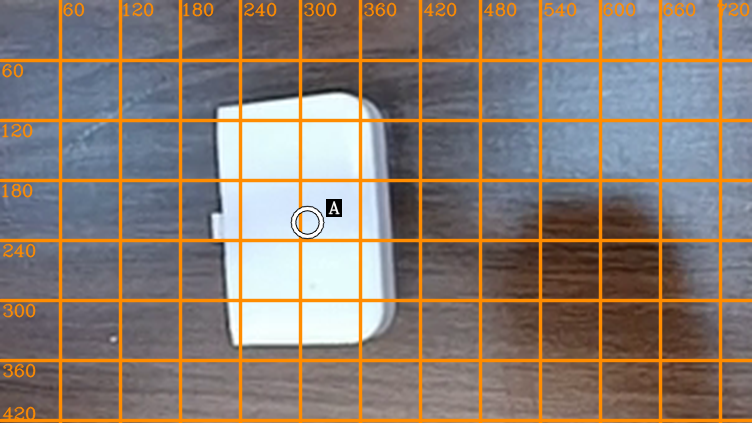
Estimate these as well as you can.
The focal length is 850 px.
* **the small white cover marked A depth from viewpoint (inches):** 7
